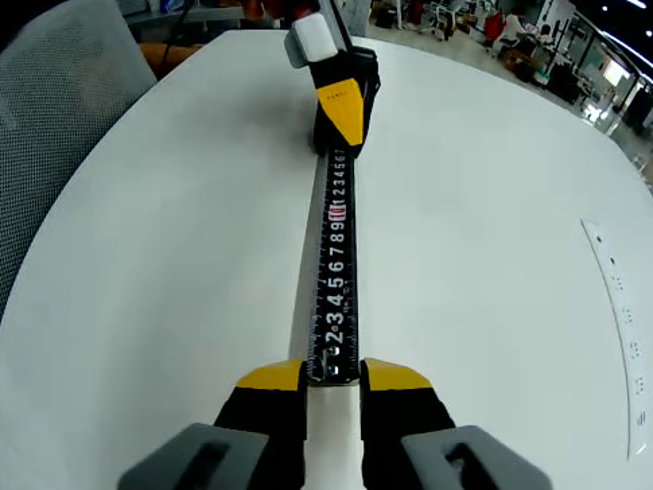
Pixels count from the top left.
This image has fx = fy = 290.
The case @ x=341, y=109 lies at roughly 18.8 centimeters from the camera.
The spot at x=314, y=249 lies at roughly 18.7 centimeters from the camera.
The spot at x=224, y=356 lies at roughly 14.3 centimeters from the camera.
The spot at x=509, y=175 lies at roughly 26.4 centimeters from the camera.
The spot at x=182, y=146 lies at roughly 23.3 centimeters from the camera.
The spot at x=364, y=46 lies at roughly 43.9 centimeters from the camera.
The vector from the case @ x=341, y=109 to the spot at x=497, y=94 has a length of 42.3 centimeters.
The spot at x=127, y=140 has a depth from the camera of 23.3 centimeters.
